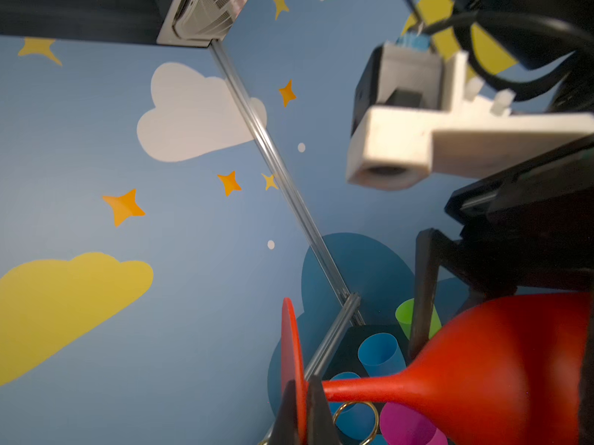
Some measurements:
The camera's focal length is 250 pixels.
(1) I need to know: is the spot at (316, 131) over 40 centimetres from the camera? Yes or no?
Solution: Yes
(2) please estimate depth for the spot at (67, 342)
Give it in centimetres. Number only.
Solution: 37
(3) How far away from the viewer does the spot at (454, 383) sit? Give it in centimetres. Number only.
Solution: 9
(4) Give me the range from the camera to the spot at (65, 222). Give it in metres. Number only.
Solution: 0.42
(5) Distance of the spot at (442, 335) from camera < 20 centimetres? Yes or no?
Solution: Yes
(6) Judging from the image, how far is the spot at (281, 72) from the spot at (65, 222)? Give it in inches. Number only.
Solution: 22
